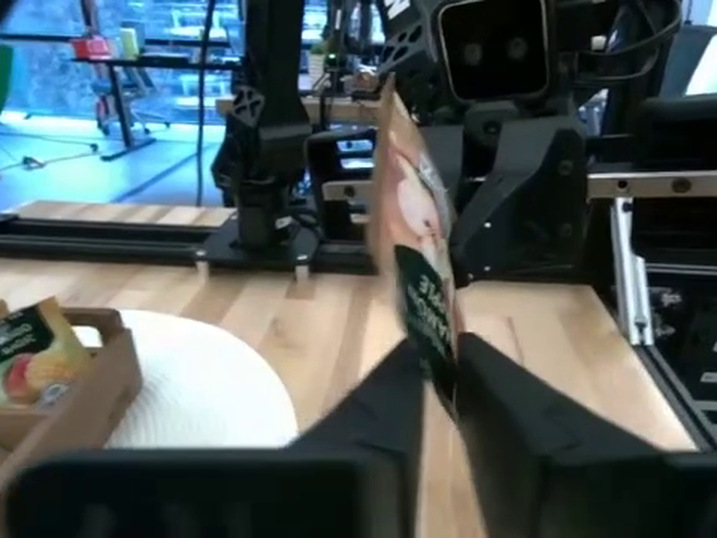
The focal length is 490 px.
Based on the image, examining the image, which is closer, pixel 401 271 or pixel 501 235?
pixel 401 271

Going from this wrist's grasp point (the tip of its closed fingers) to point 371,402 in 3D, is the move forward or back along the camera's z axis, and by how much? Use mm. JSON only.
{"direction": "back", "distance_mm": 36}

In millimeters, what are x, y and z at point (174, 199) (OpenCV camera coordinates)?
(-1120, -425, 3057)

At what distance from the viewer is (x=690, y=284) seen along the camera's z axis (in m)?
0.48

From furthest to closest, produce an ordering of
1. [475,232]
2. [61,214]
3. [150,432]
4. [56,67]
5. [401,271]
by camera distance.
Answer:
[56,67], [61,214], [150,432], [475,232], [401,271]

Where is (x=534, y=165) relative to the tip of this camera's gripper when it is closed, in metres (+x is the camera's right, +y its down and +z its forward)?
(0.044, -0.058, 0.063)

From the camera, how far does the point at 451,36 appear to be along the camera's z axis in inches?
7.86

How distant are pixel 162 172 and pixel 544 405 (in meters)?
3.85

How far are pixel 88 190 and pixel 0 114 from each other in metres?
1.90

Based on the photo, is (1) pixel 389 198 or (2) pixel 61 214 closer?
(1) pixel 389 198

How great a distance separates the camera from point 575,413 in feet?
0.21

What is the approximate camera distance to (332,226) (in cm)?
26.2

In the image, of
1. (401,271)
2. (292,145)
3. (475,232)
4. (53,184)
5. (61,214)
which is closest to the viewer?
(401,271)

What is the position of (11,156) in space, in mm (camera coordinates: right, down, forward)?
(-2552, -833, 3773)

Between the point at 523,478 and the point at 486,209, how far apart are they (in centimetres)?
11.0

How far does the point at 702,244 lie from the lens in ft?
0.61

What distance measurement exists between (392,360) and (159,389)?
0.32 m

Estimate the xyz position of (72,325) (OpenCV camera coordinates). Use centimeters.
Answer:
(-19.1, 3.8, 33.9)

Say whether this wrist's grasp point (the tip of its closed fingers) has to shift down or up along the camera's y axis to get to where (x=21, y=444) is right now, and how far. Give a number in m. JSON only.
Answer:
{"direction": "down", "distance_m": 0.069}

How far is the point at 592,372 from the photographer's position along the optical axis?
37.8 cm

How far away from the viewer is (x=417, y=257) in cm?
10.6

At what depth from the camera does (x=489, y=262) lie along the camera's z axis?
0.524 ft

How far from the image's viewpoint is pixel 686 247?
18.9 centimetres

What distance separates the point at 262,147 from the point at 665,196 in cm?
36.7

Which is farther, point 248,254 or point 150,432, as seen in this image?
point 248,254

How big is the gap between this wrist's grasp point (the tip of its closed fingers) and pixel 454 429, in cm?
24.0

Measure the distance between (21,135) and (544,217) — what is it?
5.18 meters
